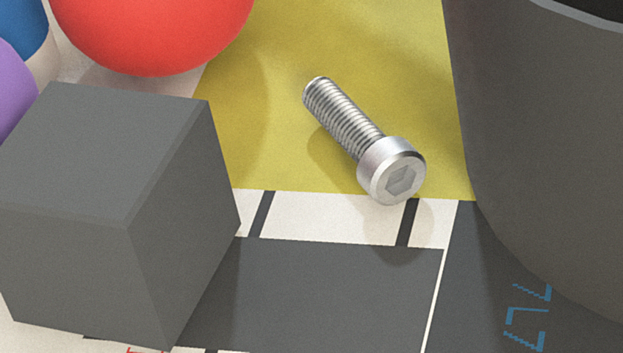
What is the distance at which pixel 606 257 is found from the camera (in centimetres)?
33.9

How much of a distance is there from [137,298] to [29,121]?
5.8 centimetres

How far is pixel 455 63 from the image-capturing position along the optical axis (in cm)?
36.3

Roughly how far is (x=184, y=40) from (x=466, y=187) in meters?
0.100

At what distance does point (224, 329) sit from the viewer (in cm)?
37.4

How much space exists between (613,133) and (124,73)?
0.192 m

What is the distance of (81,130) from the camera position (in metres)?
0.367

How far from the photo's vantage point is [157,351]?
1.219ft

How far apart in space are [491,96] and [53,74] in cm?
18.3

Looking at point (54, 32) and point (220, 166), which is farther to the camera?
point (54, 32)

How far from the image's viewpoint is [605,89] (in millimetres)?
301

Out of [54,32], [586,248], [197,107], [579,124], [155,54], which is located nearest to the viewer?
[579,124]

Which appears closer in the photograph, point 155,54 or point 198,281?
point 198,281

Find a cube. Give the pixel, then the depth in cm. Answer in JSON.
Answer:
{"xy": [112, 212], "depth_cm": 34.1}

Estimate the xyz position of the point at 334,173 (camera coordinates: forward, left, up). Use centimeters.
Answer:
(41.2, -0.7, 0.1)

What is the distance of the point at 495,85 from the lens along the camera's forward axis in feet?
1.098

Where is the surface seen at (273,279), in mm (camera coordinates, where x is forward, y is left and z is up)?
(384, 10, -28)

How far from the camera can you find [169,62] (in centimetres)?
43.5
